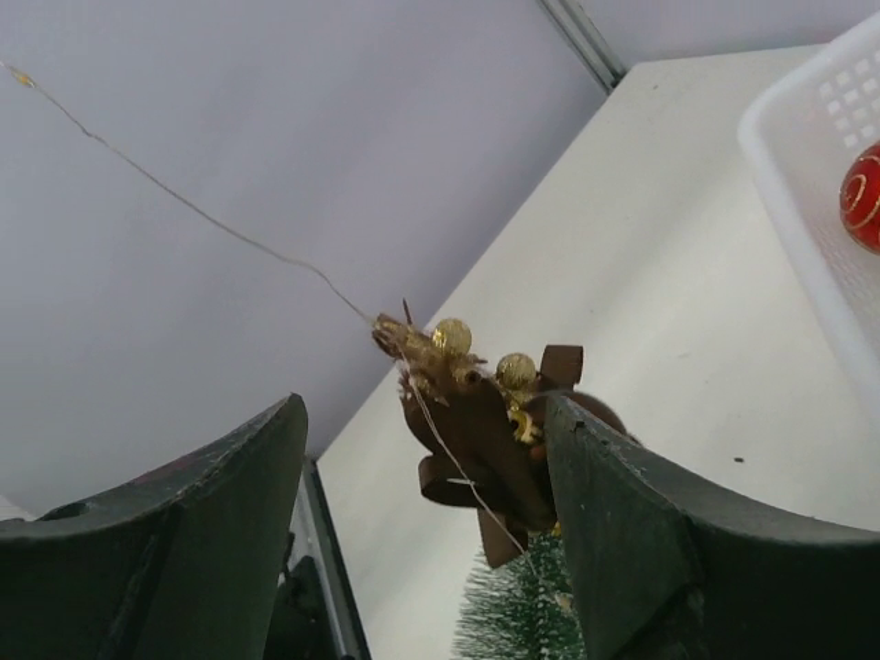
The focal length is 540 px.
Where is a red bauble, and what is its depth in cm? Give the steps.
Location: (860, 191)
Edges: (860, 156), (860, 244)
Size in the image = 244 - 156 = 88 px
Real size ≈ 5.2 cm
Distance = focal length · real size / size in the image = 540 · 5.2 / 88 = 31.9 cm
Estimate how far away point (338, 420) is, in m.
0.830
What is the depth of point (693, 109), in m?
0.578
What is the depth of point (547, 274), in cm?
61.0
